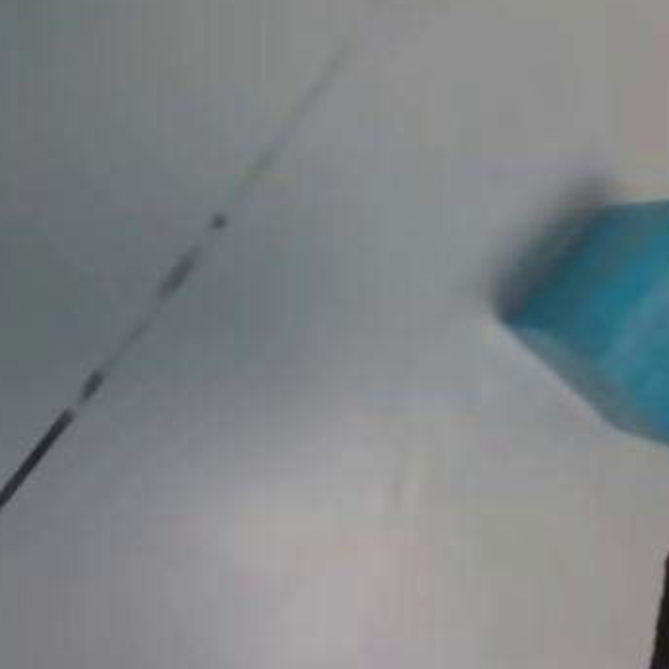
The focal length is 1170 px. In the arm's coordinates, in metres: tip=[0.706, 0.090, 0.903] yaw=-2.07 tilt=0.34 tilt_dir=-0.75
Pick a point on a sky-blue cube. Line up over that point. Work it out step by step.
Sky-blue cube: pixel (652, 316)
Going straight down, the gripper lands at: (199, 377)
Error right in the picture ~ 0.098 m
Error up in the picture ~ 0.016 m
Picture right, in the arm's axes = (cos(yaw), sin(yaw)) = (cos(-2.07), sin(-2.07)) = (-0.479, -0.878)
Picture up, in the arm's axes = (-sin(yaw), cos(yaw)) = (0.878, -0.479)
Move = error right * picture right + error up * picture up = 0.098 * (-0.479, -0.878) + 0.016 * (0.878, -0.479) = (-0.033, -0.094) m
New position = tip + move = (0.706, 0.090) + (-0.033, -0.094) = (0.673, -0.004) m
Length of the move = sqrt((-0.033)**2 + (-0.094)**2) = 0.100 m
Lined up already (within 0.02 m)? 0.100 >= 0.02, so no
